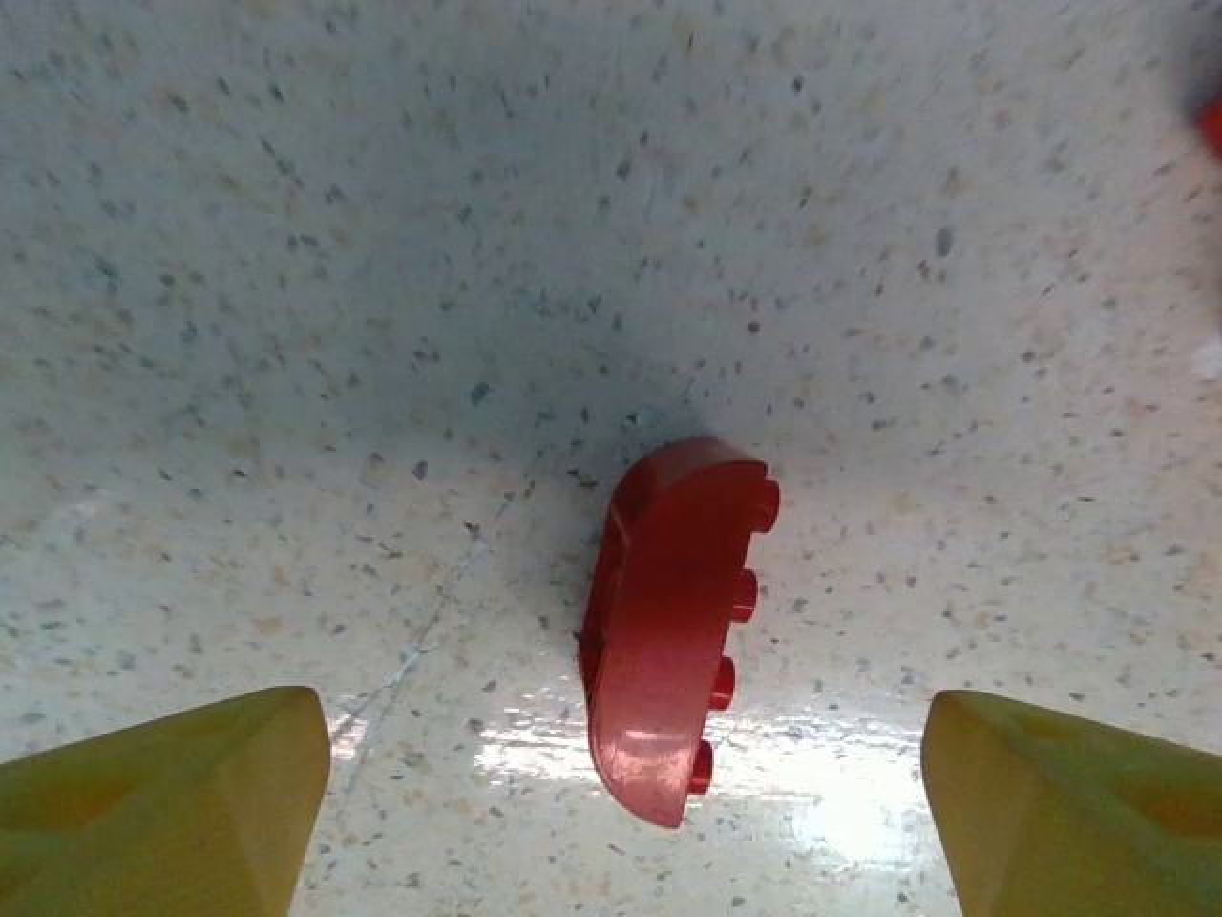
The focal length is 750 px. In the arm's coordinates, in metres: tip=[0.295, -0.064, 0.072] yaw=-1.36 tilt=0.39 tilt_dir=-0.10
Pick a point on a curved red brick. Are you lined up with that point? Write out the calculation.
Curved red brick: pixel (669, 619)
Spot straight below the gripper: (601, 653)
Error right in the image ≈ 0.011 m
Error up in the image ≈ 0.006 m
Image right, in the arm's axes = (cos(yaw), sin(yaw)) = (cos(-1.36), sin(-1.36)) = (0.209, -0.978)
Image up, in the arm's axes = (-sin(yaw), cos(yaw)) = (0.978, 0.209)
Move = error right × image right + error up × image up = 0.011 × (0.209, -0.978) + 0.006 × (0.978, 0.209) = (0.008, -0.010) m
Goal = tip + move = (0.295, -0.064) + (0.008, -0.010) = (0.303, -0.074) m
Distance to move = √(0.008² + (-0.010)²) = 0.013 m
Lined up (within 0.02 m)? 0.013 < 0.02, so yes
